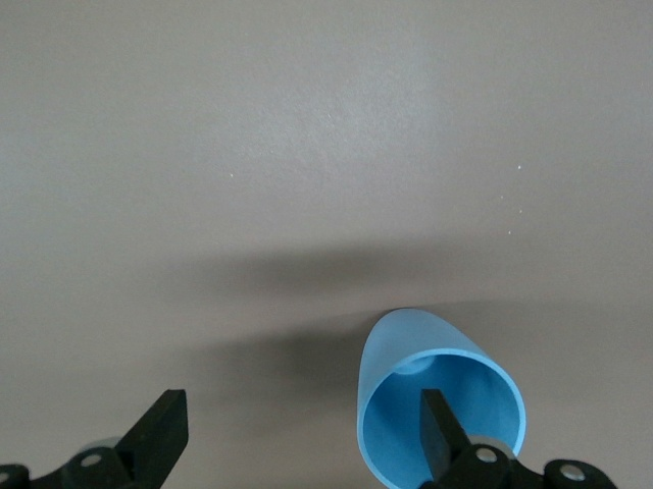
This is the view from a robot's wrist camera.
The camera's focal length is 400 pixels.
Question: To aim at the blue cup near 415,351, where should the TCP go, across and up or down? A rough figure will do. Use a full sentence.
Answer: Aligning the claw with the blue cup near 415,351 in the tool frame takes 5 centimeters to the right and 1 centimeter up.

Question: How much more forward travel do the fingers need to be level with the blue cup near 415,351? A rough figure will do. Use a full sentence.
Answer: The approach-axis offset between the TCP and the blue cup near 415,351 is 2 centimeters.

